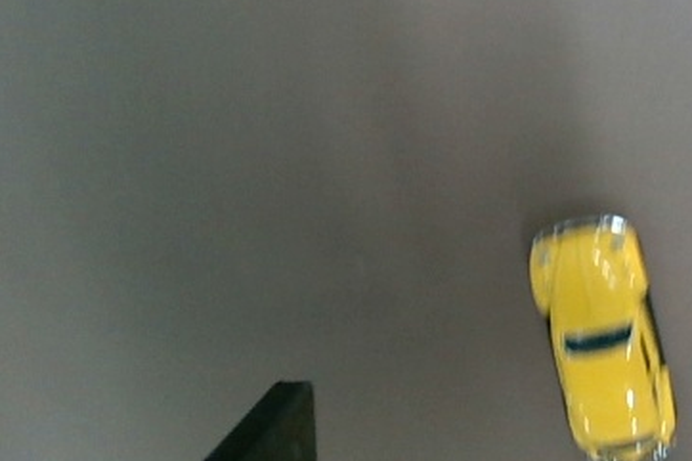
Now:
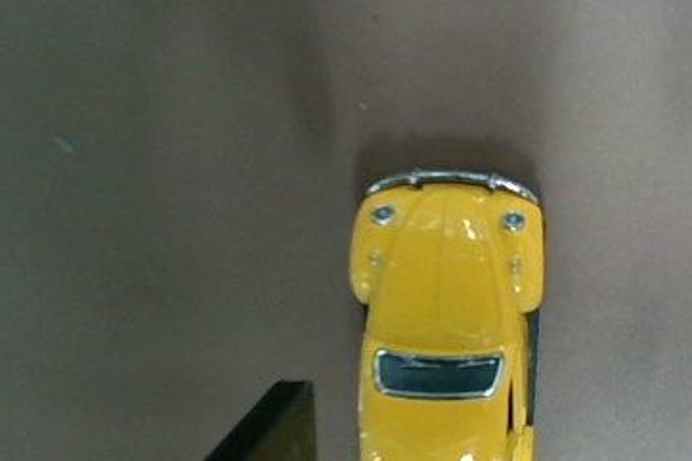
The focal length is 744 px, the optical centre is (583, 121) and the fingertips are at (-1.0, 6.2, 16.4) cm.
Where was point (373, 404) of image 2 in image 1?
[567, 370]
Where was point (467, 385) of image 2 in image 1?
[616, 345]
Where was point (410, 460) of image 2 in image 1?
[597, 398]
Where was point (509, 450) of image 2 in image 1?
[651, 380]
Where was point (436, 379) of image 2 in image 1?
[598, 348]
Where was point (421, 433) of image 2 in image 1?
[599, 381]
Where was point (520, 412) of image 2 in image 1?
[654, 356]
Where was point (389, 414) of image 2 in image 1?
[577, 373]
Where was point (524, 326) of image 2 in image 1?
[642, 306]
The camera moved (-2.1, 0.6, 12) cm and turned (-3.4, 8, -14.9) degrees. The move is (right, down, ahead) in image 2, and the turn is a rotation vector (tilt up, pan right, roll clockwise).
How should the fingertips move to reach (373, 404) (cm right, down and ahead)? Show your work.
Match in image 1: (567, 370)
Lens distortion: small
Corrected for the turn = (567, 370) rotated by (3.4, -8, 14.9) degrees = (406, 300)
Shift in y = 300 - 404 = -104 px
Pixels from centre = 300 - 121 = 179 px
Depth = (focal length × move down - pixels from centre × move ahead) / shift = (744 × 0.6 - 179 × 12) / (-104) = (446.4 - 2148) / (-104) = -1701.6 / (-104) = 16.4 cm
Right of the camera = (x - centre x) × depth / focal length = (373 - 583) × 16.4 / 744 = -4.6 cm
Down from the camera = (y - centre y) × depth / focal length = (404 - 121) × 16.4 / 744 = 6.2 cm
From the fingertips = (right, down, depth) - fingertips = (-4.6, 6.2, 16.4) - (-1.0, 6.2, 16.4) = (-3.6, 0.0, 0.0) cm
Would the fingertips close on that exact spot? maybe
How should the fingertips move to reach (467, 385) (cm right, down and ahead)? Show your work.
Match in image 1: (616, 345)
Lens distortion: small
Corrected for the turn = (616, 345) rotated by (3.4, -8, 14.9) degrees = (461, 287)
Shift in y = 287 - 385 = -98 px
Pixels from centre = 287 - 121 = 166 px
Depth = (focal length × move down - pixels from centre × move ahead) / shift = (744 × 0.6 - 166 × 12) / (-98) = (446.4 - 1992) / (-98) = -1545.6 / (-98) = 15.8 cm
Right of the camera = (x - centre x) × depth / focal length = (467 - 583) × 15.8 / 744 = -2.5 cm
Down from the camera = (y - centre y) × depth / focal length = (385 - 121) × 15.8 / 744 = 5.6 cm
From the fingertips = (right, down, depth) - fingertips = (-2.5, 5.6, 15.8) - (-1.0, 6.2, 16.4) = (-1.5, -0.6, -0.6) cm
Would the fingertips close on that exact spot? yes
